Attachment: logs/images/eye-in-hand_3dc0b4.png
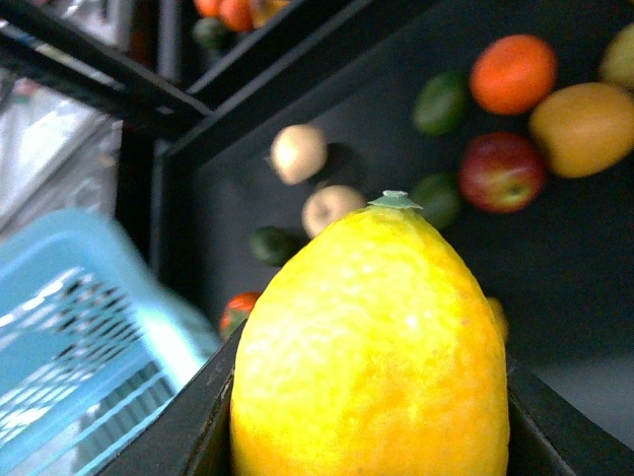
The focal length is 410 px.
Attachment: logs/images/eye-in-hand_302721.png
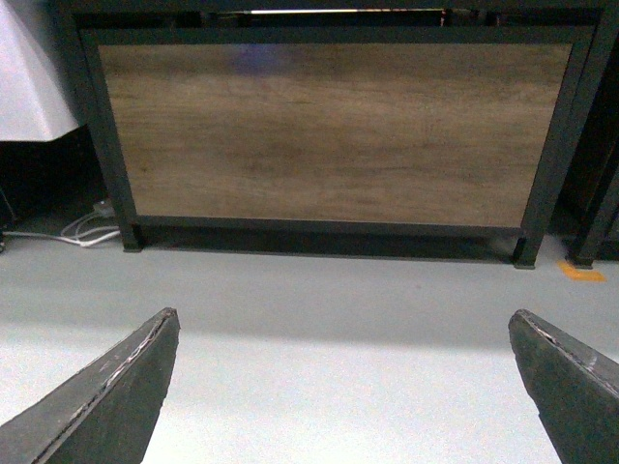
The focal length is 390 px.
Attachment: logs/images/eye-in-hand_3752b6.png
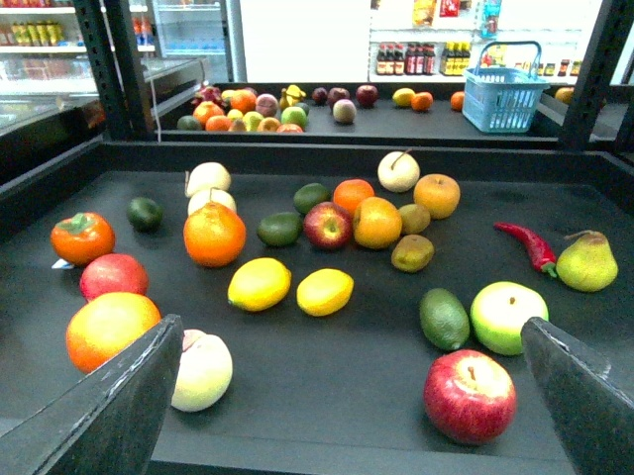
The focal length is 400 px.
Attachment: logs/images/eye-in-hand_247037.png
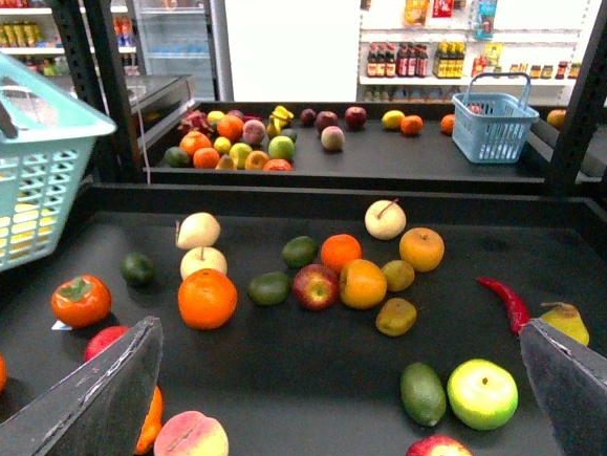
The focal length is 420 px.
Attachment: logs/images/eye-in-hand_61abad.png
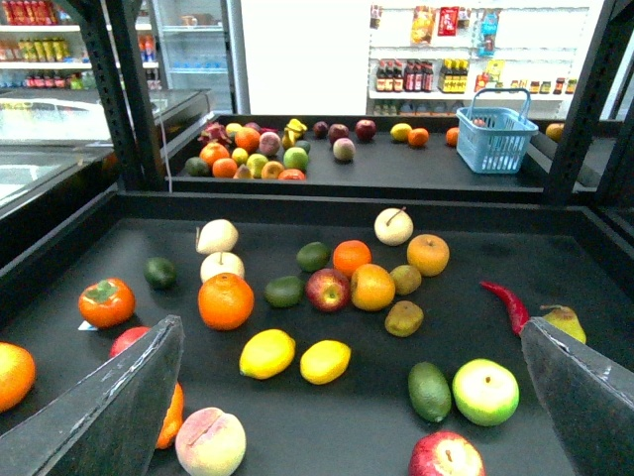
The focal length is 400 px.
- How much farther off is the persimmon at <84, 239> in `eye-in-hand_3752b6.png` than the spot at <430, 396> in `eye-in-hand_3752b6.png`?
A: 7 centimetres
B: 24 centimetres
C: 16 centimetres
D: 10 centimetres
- B
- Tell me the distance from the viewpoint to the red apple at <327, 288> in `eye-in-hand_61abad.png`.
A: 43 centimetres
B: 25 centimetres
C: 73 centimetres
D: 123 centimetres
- C
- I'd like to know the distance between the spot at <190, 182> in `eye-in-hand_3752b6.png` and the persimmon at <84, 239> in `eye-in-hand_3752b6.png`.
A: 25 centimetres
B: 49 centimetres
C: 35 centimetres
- A
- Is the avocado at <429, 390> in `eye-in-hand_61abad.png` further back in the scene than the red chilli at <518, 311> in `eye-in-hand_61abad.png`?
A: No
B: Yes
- A
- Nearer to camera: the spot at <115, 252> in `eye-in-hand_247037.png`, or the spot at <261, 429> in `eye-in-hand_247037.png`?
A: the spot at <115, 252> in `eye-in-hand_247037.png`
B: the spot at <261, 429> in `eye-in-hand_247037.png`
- B
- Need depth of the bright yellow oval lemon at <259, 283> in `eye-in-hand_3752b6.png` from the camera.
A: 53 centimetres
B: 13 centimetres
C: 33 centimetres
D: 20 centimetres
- A
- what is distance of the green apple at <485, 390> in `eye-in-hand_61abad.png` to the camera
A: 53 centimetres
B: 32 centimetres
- A
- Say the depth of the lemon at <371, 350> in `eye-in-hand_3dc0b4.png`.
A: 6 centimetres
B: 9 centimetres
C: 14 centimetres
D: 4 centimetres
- A
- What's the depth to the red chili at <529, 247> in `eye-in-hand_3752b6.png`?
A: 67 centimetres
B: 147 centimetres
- A
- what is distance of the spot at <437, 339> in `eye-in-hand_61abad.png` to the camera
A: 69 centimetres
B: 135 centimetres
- A
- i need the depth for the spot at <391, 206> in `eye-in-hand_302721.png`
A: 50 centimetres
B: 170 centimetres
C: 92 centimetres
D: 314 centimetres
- C
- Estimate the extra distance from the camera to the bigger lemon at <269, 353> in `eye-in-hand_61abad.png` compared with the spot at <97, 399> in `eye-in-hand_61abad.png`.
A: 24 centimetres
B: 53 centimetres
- B
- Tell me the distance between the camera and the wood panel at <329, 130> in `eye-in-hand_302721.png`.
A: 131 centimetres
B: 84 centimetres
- B
